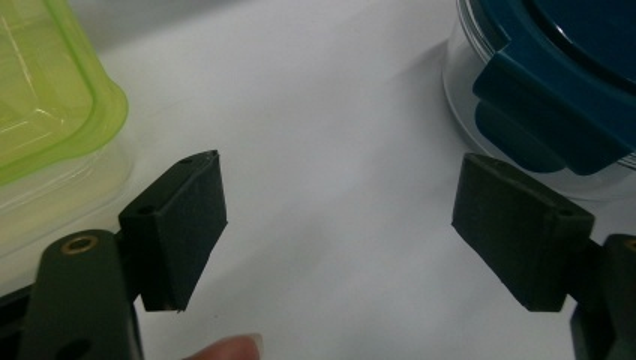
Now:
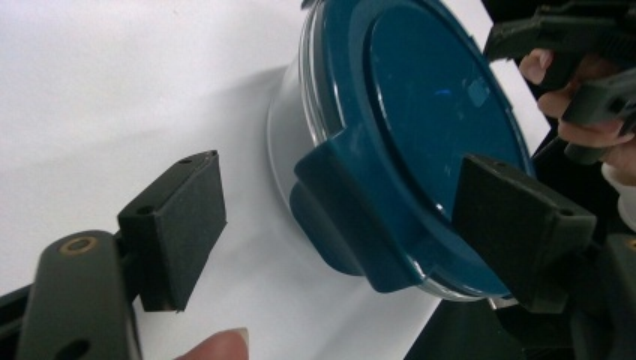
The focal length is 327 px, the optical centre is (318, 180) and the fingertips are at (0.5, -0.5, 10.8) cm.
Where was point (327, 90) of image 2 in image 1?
[487, 21]
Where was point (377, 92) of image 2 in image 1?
[538, 8]
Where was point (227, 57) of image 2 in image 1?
[399, 47]
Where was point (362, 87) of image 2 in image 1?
[521, 9]
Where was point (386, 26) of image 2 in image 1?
out of view
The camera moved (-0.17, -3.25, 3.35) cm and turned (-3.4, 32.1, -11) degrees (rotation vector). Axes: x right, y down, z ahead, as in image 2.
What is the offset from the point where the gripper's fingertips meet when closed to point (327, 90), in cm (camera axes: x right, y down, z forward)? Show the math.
Match in image 1: (487, 21)
Lens distortion: small
Corrected for the turn = (487, 21) rotated by (3.4, -32.1, 11) degrees = (319, 34)
Shift in y = 34 - 90 = -56 px
Pixels from centre = 34 - 180 = -146 px
Depth = (focal length × move down - pixels from centre × move ahead) / shift = (327 × (-3.25) - (-146) × 3.35) / (-56) = (-1062.75 - (-489.1)) / (-56) = -573.65 / (-56) = 10.2 cm
Right of the camera = (x - centre x) × depth / focal length = (327 - 318) × 10.2 / 327 = 0.3 cm
Down from the camera = (y - centre y) × depth / focal length = (90 - 180) × 10.2 / 327 = -2.8 cm
From the fingertips = (right, down, depth) - fingertips = (0.3, -2.8, 10.2) - (0.5, -0.5, 10.8) = (-0.2, -2.3, -0.6) cm
Between the fingers? no
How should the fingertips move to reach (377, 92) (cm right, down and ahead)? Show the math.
Match in image 1: (538, 8)
Lens distortion: small
Corrected for the turn = (538, 8) rotated by (3.4, -32.1, 11) degrees = (356, 41)
Shift in y = 41 - 92 = -51 px
Pixels from centre = 41 - 180 = -139 px
Depth = (focal length × move down - pixels from centre × move ahead) / shift = (327 × (-3.25) - (-139) × 3.35) / (-51) = (-1062.75 - (-465.65)) / (-51) = -597.1 / (-51) = 11.7 cm
Right of the camera = (x - centre x) × depth / focal length = (377 - 318) × 11.7 / 327 = 2.1 cm
Down from the camera = (y - centre y) × depth / focal length = (92 - 180) × 11.7 / 327 = -3.1 cm
From the fingertips = (right, down, depth) - fingertips = (2.1, -3.1, 11.7) - (0.5, -0.5, 10.8) = (1.6, -2.6, 0.9) cm
Between the fingers? no
